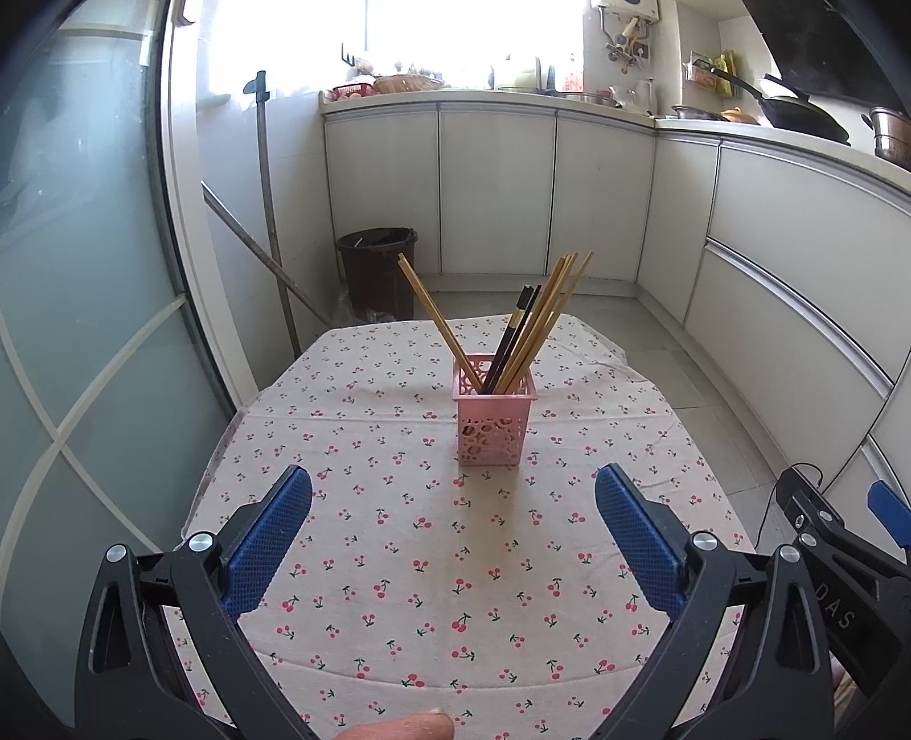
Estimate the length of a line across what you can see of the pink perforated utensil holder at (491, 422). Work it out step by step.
Physical span ≈ 6.7 cm
Edge pixels: (457, 414), (528, 415)
Apparent span = √((528 − 457)² + (415 − 414)²) = 71 px
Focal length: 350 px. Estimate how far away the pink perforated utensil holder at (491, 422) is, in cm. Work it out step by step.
Distance from the camera = focal length × physical span / apparent span = 350 × 6.7 / 71 = 33.0 cm
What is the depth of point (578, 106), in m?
0.89
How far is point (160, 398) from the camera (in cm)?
30.8
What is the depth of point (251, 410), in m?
0.44
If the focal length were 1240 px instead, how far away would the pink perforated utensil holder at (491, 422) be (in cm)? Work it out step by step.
Distance from the camera = focal length × physical span / apparent span = 1240 × 6.7 / 71 = 117.0 cm
